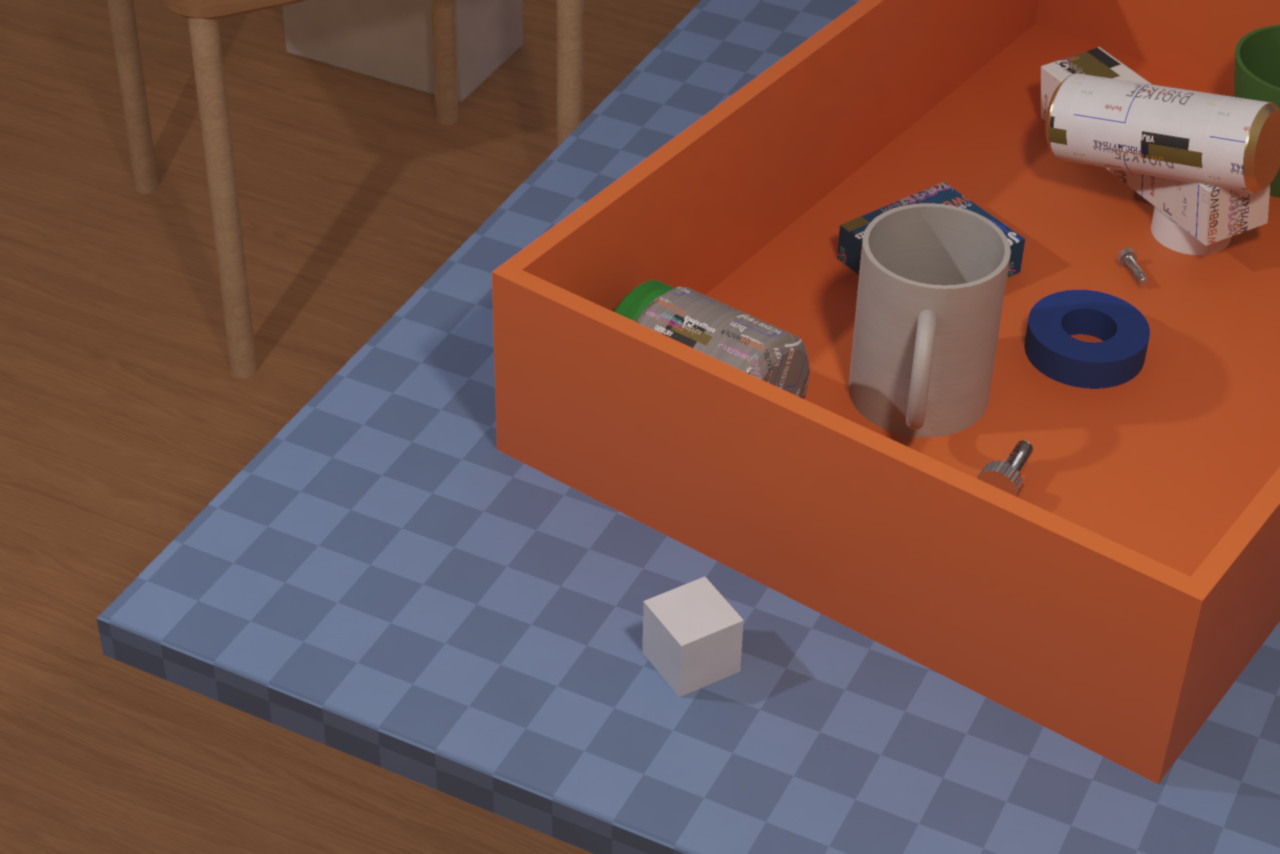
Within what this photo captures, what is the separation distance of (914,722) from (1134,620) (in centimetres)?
12.9

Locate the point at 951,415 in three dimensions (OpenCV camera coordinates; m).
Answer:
(0.171, -0.006, 1.269)

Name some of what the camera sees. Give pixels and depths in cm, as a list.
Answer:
- can [1165,132]: 135.2 cm

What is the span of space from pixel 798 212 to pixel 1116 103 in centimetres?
20.3

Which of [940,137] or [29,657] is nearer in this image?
[940,137]

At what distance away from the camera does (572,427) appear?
121.5 cm

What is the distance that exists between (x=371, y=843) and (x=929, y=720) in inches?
37.55

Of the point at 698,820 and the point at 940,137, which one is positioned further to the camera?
the point at 940,137

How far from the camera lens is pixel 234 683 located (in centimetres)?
114.0

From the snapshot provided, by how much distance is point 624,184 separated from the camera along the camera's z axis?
49.33 inches

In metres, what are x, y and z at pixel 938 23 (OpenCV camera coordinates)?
(0.193, -0.261, 1.493)

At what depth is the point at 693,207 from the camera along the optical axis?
1318mm

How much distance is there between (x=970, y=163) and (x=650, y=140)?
0.208 metres

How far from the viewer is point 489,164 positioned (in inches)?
109.33

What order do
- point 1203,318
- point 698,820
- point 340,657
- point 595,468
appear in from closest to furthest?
point 698,820 → point 340,657 → point 595,468 → point 1203,318

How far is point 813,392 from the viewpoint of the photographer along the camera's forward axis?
4.279 ft

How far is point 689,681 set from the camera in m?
1.122

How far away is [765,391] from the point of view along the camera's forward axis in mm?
1117
